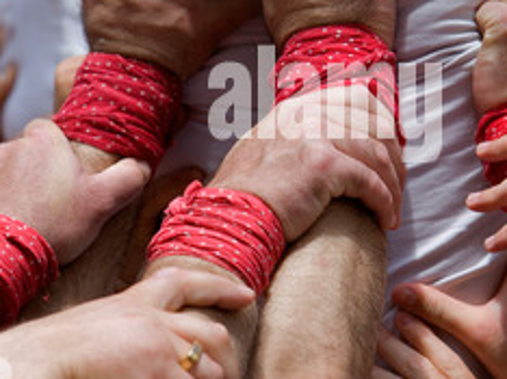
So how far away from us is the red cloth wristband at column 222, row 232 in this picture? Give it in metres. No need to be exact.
Around 1.28m.
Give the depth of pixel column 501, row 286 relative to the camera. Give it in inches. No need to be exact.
About 58in.
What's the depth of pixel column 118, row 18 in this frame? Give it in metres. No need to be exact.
I'd say 1.45m.
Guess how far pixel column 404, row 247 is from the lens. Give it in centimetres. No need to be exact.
Roughly 145cm.
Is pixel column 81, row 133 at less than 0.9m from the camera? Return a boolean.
False
